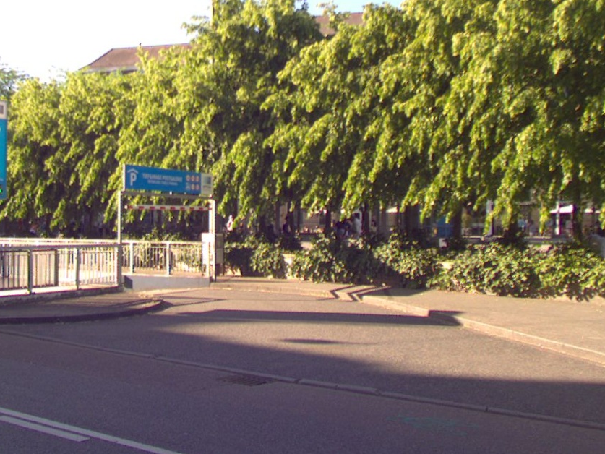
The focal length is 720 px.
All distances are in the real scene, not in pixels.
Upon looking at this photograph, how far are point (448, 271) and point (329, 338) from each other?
6541mm

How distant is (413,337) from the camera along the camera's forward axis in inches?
432

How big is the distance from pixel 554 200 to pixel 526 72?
243 centimetres

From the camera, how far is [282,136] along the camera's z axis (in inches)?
719

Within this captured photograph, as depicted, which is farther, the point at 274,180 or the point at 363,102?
the point at 274,180

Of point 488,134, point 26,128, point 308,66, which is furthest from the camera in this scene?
point 26,128

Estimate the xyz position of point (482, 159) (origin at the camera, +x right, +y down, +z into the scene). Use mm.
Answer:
(3448, -1317, 15407)

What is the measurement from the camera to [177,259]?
77.7 feet

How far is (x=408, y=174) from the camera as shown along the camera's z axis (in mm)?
17005

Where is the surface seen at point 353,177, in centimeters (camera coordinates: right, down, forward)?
(107, -107, 1672)

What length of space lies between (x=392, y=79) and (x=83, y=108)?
14.6 meters

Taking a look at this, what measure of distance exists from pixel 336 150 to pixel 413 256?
296 centimetres

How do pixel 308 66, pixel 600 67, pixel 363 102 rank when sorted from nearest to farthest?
pixel 600 67
pixel 363 102
pixel 308 66

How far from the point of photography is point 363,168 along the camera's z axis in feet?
55.4

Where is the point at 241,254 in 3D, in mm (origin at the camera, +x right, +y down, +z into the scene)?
(-1808, 770, 21202)

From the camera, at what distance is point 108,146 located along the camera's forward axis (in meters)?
25.2

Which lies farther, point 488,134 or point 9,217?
point 9,217

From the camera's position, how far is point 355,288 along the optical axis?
695 inches

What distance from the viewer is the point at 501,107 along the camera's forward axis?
48.5ft

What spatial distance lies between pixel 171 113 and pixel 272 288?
23.0ft

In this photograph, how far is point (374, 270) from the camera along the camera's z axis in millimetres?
17635

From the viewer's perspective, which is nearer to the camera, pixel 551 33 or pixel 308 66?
pixel 551 33

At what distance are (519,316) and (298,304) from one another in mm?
4034
